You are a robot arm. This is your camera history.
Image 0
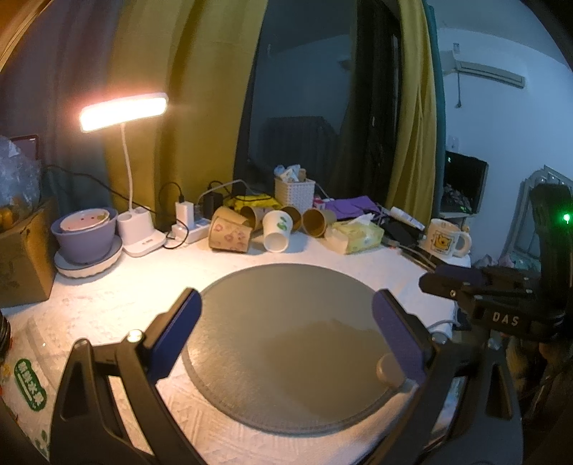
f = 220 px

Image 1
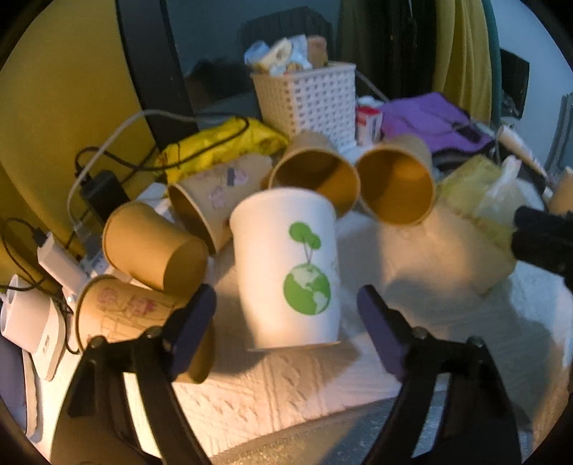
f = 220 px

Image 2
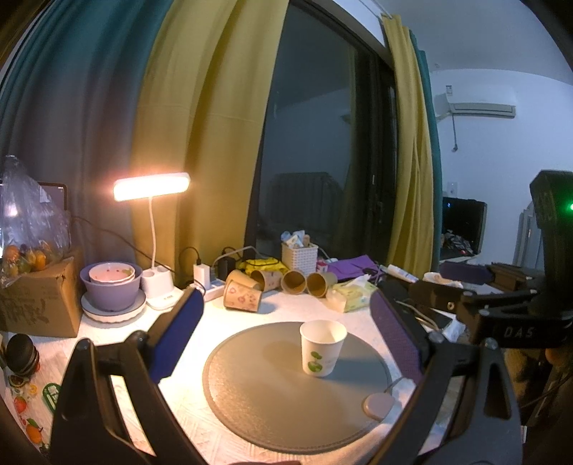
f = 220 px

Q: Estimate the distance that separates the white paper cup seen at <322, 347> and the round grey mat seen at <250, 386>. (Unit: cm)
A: Around 13 cm.
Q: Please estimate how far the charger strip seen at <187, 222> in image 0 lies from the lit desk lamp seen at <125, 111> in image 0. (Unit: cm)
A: Around 30 cm.
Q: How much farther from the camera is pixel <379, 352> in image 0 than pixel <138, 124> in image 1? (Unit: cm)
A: 6 cm.
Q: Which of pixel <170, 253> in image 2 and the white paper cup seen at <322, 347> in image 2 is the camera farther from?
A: Pixel <170, 253> in image 2.
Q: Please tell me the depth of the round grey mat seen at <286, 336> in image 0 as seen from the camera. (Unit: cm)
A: Around 26 cm.
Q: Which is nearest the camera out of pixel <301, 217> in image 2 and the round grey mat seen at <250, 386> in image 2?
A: The round grey mat seen at <250, 386> in image 2.
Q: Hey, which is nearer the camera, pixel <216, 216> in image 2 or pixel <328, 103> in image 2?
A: Pixel <216, 216> in image 2.
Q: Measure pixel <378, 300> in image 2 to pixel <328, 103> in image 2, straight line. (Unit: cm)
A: Around 116 cm.
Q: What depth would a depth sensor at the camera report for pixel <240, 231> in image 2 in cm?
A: Around 66 cm.
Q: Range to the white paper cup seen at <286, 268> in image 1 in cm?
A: Around 10 cm.
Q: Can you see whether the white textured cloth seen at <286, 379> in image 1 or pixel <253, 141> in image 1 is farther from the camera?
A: Pixel <253, 141> in image 1.
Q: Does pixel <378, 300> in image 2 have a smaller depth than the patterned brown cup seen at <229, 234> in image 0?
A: Yes.
